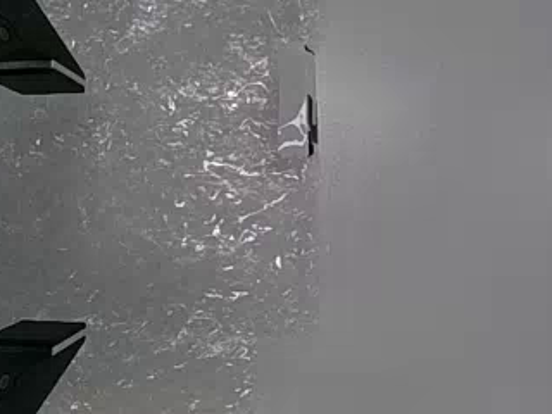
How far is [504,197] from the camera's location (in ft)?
0.756

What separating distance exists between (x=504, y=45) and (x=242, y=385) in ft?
0.828

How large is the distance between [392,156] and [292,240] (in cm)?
7.6

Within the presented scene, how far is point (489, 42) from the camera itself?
0.747 feet

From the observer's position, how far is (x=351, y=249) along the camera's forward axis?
0.713ft

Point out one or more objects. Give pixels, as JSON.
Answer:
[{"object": "bubble wrap", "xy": [211, 232]}]

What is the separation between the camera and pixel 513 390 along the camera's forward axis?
232mm

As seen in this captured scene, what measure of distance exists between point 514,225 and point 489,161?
42 millimetres

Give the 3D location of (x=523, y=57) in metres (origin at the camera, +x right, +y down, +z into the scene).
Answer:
(0.149, -0.090, 0.231)

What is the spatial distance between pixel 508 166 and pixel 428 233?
0.212ft

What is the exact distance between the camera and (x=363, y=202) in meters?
0.218

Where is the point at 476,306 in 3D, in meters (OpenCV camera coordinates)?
(0.119, 0.059, 0.228)

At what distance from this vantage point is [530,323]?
23.4 centimetres

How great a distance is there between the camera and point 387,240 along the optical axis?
0.219m

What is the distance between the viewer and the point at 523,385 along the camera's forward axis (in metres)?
0.233
